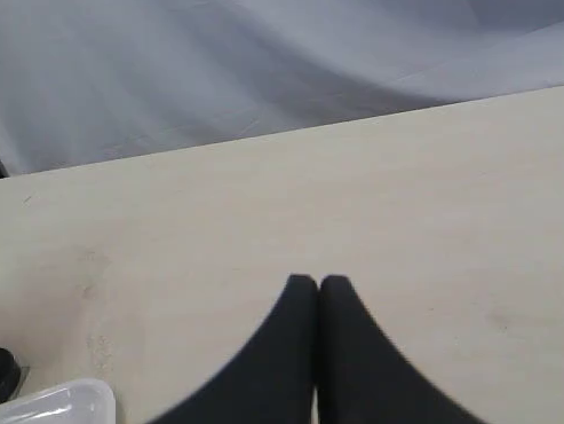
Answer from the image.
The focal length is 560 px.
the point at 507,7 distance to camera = 107.7 cm
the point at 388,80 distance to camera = 114.9 cm
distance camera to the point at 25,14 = 106.9 cm
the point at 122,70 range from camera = 113.3 cm
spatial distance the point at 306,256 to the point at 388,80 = 76.8 cm
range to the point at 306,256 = 47.5 cm
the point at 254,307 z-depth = 43.5 cm
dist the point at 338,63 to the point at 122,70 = 43.3 cm
